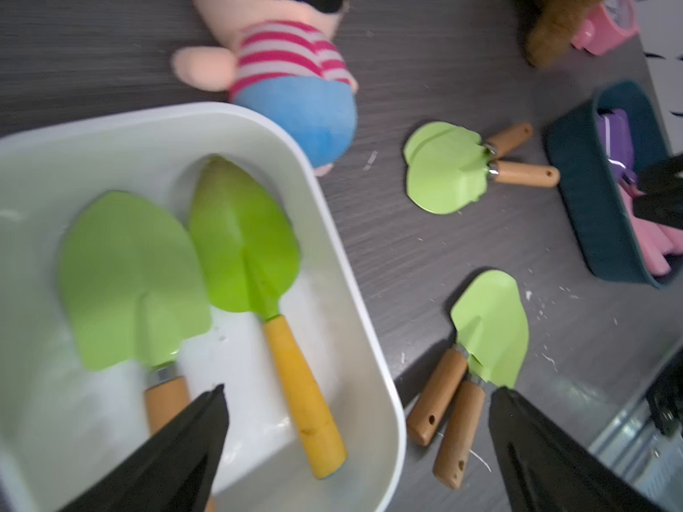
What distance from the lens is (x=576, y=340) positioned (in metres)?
0.348

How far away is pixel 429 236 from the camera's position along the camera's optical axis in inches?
10.99

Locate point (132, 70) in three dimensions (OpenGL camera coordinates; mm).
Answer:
(-142, 119, -197)

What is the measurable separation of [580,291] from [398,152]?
0.302 meters

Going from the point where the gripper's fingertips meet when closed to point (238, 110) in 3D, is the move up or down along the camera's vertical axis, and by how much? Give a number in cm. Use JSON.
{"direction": "up", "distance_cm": 12.2}

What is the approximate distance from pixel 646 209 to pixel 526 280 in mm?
147

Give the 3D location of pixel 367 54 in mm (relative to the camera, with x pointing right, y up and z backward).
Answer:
(26, 184, -271)

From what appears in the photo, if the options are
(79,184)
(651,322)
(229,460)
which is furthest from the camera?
(651,322)

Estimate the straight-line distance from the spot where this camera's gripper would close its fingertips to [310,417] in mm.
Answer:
101

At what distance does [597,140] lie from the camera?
302 millimetres

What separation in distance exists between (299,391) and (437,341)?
0.481 feet

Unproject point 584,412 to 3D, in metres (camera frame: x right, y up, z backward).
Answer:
(0.295, -0.178, -0.340)

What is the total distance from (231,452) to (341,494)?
0.077m

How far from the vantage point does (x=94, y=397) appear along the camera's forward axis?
174 mm

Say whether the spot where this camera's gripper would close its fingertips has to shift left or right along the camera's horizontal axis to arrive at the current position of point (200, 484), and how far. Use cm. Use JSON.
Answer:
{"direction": "left", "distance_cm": 4.6}

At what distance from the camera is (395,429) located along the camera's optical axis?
0.177 meters

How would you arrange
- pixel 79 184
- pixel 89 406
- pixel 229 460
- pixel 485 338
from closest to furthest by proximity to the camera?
pixel 79 184, pixel 89 406, pixel 229 460, pixel 485 338

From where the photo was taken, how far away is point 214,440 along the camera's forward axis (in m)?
0.097

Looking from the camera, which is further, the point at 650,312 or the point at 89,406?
the point at 650,312

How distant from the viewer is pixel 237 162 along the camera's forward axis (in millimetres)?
190

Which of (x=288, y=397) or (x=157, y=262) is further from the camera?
(x=288, y=397)

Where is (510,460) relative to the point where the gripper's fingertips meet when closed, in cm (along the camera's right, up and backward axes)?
(4.9, -1.2, 0.8)

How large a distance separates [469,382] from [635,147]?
0.412 metres

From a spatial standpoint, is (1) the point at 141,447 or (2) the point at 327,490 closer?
(1) the point at 141,447

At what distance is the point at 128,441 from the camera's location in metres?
0.179

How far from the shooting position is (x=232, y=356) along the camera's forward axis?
0.202 meters

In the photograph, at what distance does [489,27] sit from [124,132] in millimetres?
414
